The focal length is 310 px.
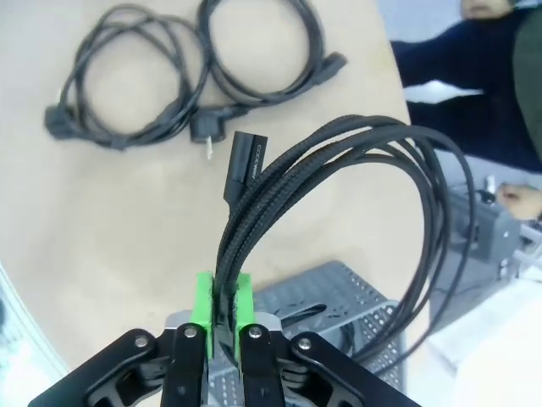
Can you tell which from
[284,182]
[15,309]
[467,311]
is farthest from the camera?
[467,311]

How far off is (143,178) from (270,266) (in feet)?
0.617

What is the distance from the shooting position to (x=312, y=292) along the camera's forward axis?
13.82 inches

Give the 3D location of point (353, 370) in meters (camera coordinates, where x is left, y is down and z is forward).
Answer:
(-0.025, 0.048, 0.083)

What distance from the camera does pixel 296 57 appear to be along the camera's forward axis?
1.056ft

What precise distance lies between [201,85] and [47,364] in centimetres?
47.6

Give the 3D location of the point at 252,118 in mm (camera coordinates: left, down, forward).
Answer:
(20, -103, 331)

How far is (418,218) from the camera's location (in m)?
0.418

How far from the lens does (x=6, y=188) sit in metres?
0.283

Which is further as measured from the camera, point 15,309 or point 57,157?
point 15,309

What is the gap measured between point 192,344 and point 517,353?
1.015 metres

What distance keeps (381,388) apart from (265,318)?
0.050 m

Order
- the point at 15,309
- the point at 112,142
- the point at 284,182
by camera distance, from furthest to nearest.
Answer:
1. the point at 15,309
2. the point at 112,142
3. the point at 284,182

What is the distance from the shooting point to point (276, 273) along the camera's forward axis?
392mm

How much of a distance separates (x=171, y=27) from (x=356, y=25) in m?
0.221

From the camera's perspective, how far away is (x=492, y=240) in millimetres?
1132

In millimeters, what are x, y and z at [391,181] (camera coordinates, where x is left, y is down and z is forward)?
(-161, -40, 391)

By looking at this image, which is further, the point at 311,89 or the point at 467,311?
the point at 467,311

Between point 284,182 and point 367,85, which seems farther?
point 367,85

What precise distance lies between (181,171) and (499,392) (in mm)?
1086

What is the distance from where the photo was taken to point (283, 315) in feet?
1.068

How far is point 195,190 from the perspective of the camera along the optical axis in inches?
13.37

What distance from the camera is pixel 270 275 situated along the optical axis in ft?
1.282
